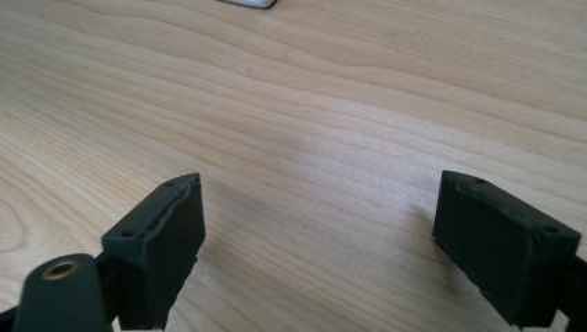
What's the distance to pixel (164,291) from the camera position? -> approx. 6 centimetres
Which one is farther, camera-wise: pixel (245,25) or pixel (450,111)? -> pixel (245,25)
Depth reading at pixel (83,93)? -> approx. 14 centimetres
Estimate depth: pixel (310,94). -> approx. 13 centimetres
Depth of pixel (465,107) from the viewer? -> approx. 13 centimetres
